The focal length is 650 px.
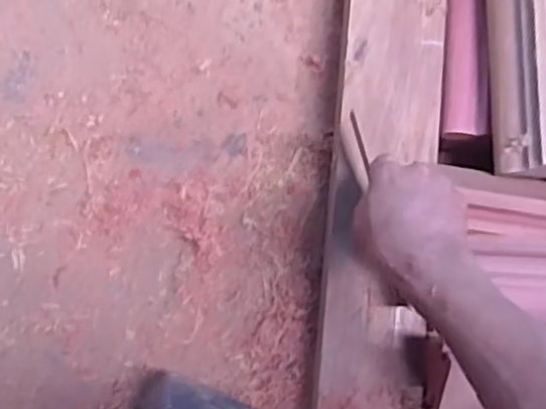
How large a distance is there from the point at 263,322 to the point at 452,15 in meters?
0.371

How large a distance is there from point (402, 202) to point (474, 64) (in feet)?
0.730

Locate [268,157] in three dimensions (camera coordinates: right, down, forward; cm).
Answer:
(-0.7, -5.1, 73.8)

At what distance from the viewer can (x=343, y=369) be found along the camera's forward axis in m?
0.635

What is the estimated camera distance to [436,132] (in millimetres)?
684

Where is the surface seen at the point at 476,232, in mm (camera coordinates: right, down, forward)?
(187, 28, 634)

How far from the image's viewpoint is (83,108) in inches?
29.17

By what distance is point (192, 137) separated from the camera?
74.5 cm

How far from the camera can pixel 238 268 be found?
27.77 inches

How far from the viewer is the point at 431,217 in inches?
21.11

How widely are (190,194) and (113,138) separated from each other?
116 millimetres

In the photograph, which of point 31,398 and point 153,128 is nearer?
point 31,398

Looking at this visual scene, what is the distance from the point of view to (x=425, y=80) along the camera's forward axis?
0.699 meters

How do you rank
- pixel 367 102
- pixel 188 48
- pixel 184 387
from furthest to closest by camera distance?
1. pixel 188 48
2. pixel 367 102
3. pixel 184 387

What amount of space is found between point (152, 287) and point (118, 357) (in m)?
0.085

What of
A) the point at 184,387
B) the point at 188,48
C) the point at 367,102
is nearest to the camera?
the point at 184,387

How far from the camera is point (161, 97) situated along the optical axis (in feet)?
2.476

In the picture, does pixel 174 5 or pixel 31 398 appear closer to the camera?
pixel 31 398

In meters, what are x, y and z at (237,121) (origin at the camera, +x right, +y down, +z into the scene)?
(-0.042, -0.093, 0.748)

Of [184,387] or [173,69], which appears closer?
[184,387]

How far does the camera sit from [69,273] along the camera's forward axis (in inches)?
27.61

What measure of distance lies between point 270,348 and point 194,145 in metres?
0.243

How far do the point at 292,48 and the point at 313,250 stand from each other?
234 mm
